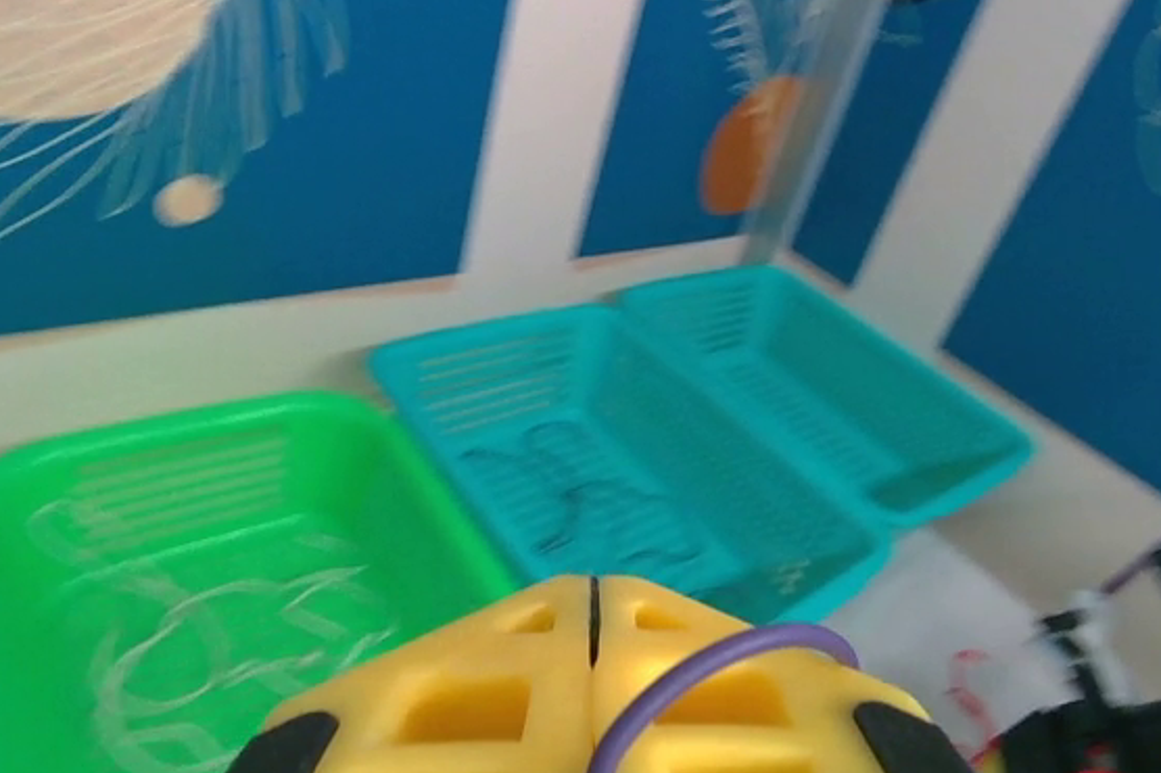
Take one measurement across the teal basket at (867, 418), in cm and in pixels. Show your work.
Actual span ≈ 35.7 cm
Opposite edges: (664, 280), (980, 494)
Span in the image = √((980 - 664)² + (494 - 280)²) = 382 px
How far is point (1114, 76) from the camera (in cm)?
67.4
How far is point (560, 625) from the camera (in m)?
0.079
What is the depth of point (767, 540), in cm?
65.3
